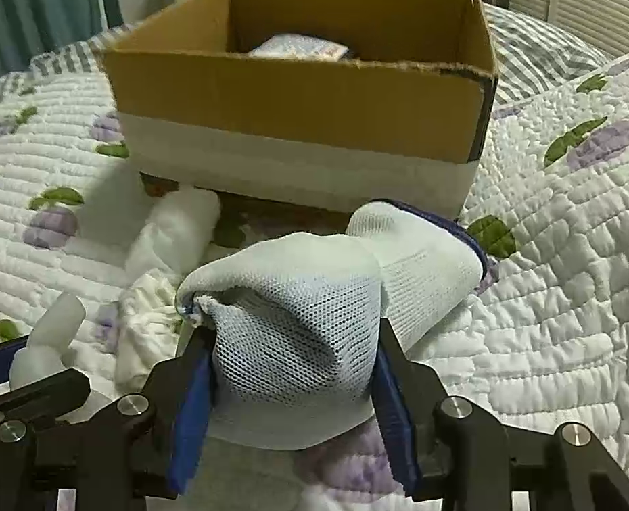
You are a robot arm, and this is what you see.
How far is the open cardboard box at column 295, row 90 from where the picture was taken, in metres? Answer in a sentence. The open cardboard box at column 295, row 90 appears at a camera distance of 0.182 m.
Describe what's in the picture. A black gripper with blue pads is around a bunched-up white knit glove or sock-like item above a floral quilt, with a cardboard box behind it and other white fabric items to the left.
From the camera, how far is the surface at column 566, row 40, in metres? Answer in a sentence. From the viewpoint of this photo, the surface at column 566, row 40 is 0.392 m away.
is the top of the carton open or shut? open
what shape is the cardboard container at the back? rectangular box
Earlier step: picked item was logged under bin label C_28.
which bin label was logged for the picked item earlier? C_28
